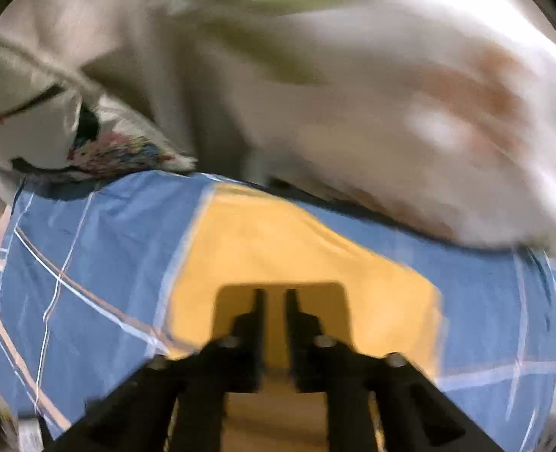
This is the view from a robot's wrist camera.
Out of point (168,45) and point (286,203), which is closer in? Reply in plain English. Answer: Looks like point (168,45).
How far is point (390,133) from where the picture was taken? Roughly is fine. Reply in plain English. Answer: 4 in.
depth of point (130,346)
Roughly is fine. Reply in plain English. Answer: Maybe 7 in.
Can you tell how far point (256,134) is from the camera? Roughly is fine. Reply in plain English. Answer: About 7 in from the camera.
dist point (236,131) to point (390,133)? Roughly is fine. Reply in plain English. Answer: I'd say 6 in.
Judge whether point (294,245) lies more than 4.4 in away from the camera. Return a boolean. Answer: True
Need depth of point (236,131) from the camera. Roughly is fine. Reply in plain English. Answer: 8 in.
